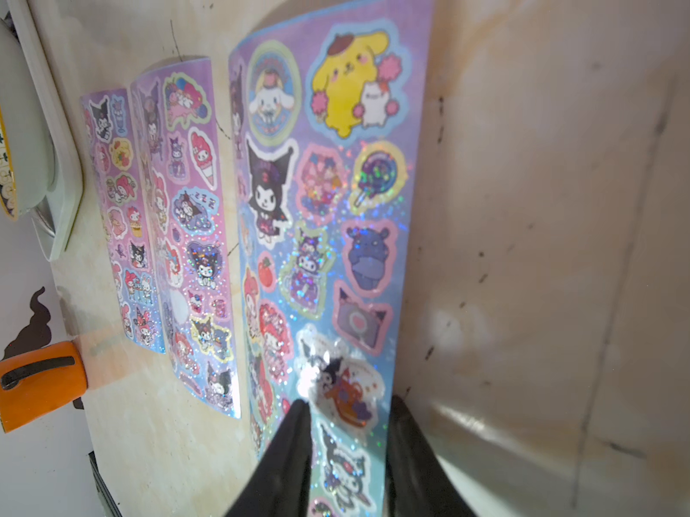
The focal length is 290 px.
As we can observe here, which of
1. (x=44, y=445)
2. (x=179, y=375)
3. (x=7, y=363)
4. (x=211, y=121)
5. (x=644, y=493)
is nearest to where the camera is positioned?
(x=644, y=493)

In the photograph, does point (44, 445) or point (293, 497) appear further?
point (44, 445)

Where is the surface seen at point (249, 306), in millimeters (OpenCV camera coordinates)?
(-41, 19, 126)

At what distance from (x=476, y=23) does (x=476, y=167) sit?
1.11 inches

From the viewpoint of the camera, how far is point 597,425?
0.210 ft

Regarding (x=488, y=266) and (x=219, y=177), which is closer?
(x=488, y=266)

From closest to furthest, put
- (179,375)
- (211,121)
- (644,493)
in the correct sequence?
(644,493) → (211,121) → (179,375)

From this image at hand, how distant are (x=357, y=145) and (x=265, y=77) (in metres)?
0.04

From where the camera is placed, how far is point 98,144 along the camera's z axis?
202 mm

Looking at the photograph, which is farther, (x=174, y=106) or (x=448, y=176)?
(x=174, y=106)

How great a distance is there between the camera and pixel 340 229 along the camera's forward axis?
79 millimetres

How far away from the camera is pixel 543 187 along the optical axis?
0.06 meters

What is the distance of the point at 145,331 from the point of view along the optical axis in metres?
0.22

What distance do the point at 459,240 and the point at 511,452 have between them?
5.4cm

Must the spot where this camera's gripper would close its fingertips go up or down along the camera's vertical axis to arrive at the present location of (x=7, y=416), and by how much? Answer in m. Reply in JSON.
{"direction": "down", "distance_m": 0.140}

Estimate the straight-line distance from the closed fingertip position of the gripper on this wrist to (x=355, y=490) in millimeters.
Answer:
25

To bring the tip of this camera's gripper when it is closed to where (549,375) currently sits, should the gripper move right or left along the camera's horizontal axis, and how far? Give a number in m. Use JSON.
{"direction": "right", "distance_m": 0.046}

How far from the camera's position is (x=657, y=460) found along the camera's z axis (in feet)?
0.19

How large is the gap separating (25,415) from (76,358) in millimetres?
75

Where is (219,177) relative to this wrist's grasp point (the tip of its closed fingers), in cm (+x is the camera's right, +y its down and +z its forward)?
(-5.8, -8.2, 3.4)

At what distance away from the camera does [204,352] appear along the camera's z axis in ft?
0.56

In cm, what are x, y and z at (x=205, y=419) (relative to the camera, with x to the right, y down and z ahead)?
(-9.3, 10.0, 19.7)

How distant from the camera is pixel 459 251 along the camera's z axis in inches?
2.90

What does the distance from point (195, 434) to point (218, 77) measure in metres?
0.22

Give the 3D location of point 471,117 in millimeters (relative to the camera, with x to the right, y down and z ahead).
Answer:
(29, -30, 65)

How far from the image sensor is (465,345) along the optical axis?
0.256 ft

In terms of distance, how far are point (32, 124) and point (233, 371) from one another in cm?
30.6
